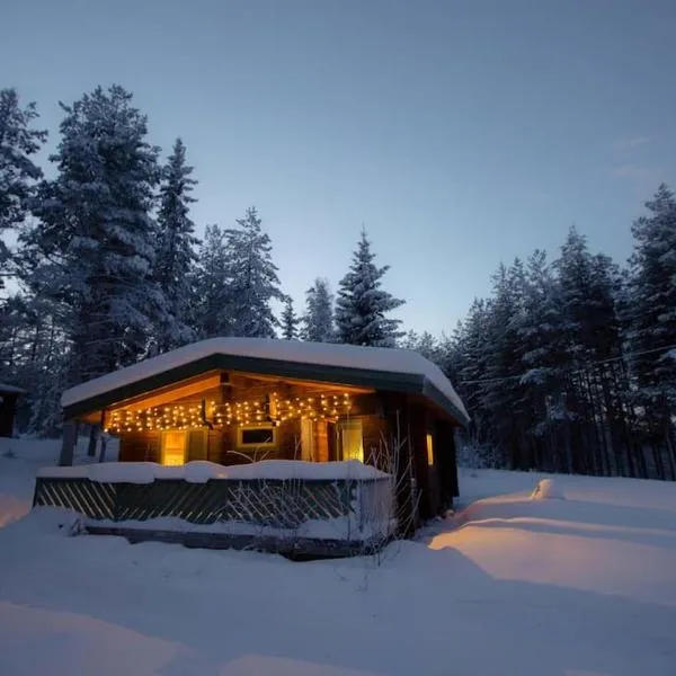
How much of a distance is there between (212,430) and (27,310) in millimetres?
11554

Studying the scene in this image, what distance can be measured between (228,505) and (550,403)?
24311 millimetres

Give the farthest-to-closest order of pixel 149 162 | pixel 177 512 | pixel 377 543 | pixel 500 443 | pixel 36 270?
pixel 500 443, pixel 149 162, pixel 36 270, pixel 177 512, pixel 377 543

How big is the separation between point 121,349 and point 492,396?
2423 cm

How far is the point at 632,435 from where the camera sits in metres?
28.7

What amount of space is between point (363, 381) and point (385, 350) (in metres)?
0.94

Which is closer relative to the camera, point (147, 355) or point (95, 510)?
point (95, 510)

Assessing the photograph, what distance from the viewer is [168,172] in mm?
21906

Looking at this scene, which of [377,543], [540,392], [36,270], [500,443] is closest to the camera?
[377,543]

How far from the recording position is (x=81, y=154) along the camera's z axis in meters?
18.1

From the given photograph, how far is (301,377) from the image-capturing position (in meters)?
9.21

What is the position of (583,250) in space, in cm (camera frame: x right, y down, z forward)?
(1581, -563, 2883)

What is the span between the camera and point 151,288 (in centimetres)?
1898

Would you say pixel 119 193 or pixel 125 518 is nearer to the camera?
pixel 125 518

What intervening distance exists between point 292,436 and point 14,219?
16.1m

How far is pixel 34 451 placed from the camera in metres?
18.7

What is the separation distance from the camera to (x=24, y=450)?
1883 cm

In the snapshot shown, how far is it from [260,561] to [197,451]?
603 cm

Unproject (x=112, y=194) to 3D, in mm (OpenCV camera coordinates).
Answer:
(-9590, -6098, 18969)

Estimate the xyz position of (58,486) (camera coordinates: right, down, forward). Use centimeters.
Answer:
(-562, 297, 897)

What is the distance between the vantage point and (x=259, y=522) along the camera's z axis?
7.02 metres

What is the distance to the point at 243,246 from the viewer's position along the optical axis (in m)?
27.8

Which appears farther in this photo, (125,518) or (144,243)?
(144,243)
